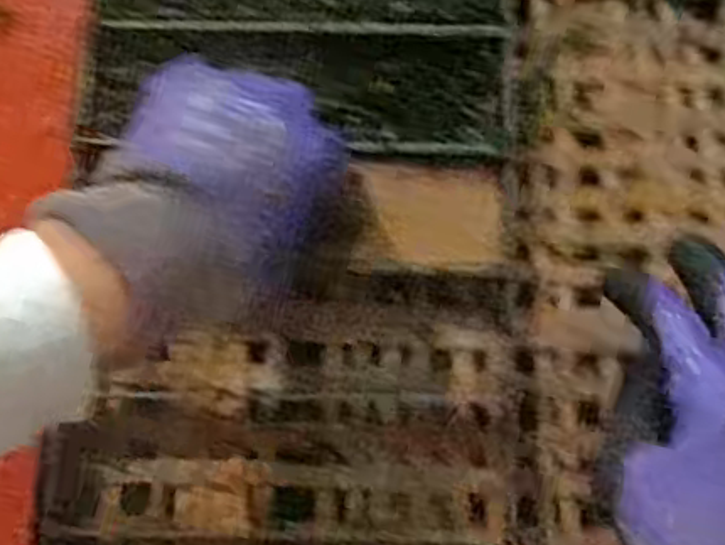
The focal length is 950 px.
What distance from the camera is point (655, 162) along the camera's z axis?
48.3 centimetres

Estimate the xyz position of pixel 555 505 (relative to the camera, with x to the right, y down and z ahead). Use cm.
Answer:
(8.8, 10.7, 44.5)

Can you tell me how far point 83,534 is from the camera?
16.29 inches

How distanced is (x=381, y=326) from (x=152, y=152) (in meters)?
0.16

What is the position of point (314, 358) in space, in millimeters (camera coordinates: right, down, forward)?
(-23, 40, 445)

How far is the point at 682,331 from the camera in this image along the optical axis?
0.37 metres

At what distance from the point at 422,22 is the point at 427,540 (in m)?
0.24

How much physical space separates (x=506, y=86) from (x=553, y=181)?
0.06 meters

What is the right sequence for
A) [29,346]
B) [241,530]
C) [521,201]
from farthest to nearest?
[521,201]
[241,530]
[29,346]

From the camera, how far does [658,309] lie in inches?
14.93

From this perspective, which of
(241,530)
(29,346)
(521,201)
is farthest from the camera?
(521,201)

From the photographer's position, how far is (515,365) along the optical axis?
1.491 ft

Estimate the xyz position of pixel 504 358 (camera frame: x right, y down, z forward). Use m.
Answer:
(0.067, 0.040, 0.453)

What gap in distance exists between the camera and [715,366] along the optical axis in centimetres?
36.1

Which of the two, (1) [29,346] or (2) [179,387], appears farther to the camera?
(2) [179,387]

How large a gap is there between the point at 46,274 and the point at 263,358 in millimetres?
157

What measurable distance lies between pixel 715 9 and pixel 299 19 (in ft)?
0.71

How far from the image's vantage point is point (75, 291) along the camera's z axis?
301 mm

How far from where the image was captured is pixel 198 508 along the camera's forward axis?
427 mm

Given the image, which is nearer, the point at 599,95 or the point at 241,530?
the point at 241,530

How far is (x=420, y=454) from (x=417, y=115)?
15.8cm

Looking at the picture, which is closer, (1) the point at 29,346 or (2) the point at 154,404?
(1) the point at 29,346

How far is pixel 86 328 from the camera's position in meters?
0.30
